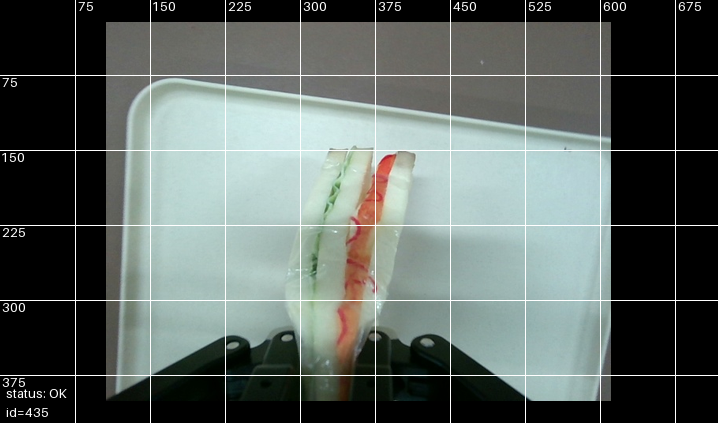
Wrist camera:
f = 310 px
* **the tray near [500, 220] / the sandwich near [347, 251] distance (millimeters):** 164
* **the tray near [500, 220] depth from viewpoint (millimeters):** 240
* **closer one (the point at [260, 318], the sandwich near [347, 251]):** sandwich near [347, 251]
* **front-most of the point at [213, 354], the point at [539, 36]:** point at [213, 354]
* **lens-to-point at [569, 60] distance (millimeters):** 231
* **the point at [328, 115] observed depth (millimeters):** 225
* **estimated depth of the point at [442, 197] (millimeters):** 236
